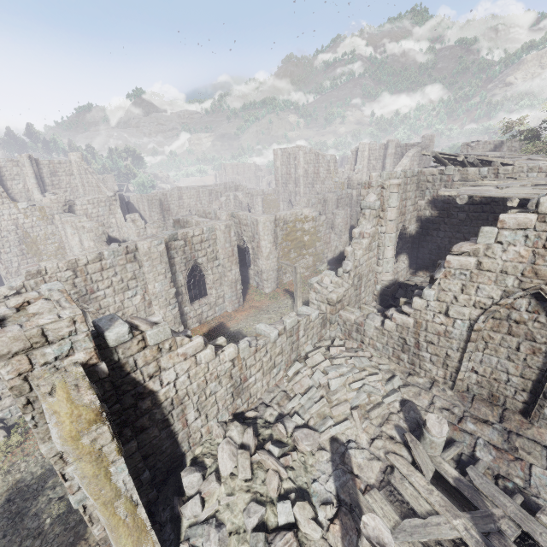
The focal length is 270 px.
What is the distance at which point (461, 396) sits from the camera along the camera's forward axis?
30.4 feet

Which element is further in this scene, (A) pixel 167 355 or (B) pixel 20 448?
(B) pixel 20 448

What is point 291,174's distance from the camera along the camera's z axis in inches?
1710

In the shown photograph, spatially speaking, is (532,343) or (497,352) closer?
(532,343)

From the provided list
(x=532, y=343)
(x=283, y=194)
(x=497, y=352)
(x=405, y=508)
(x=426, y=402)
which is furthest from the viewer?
(x=283, y=194)

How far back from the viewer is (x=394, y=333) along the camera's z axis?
10.5 meters

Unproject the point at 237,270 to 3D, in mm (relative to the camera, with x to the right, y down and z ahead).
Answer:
(-2584, -213, 19453)

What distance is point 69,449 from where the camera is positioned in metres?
4.41

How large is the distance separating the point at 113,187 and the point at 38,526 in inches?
1946

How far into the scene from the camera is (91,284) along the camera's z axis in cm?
1322

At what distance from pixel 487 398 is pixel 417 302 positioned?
12.5ft

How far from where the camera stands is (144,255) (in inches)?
570

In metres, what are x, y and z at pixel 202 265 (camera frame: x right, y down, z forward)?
(-4.61, -0.52, 17.66)

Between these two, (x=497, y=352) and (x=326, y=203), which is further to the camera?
(x=326, y=203)

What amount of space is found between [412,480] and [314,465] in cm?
246

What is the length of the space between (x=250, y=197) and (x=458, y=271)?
37.3 metres

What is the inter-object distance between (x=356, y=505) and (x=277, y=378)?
4570 millimetres

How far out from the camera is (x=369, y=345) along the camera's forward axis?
11.6 m

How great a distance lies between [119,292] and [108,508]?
10947mm

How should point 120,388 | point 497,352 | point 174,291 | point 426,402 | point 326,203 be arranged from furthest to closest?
point 326,203 → point 174,291 → point 426,402 → point 497,352 → point 120,388

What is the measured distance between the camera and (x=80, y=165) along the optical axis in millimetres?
33344

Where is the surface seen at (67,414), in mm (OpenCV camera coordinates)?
(-3335, 2281, 4438)

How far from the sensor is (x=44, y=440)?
491cm
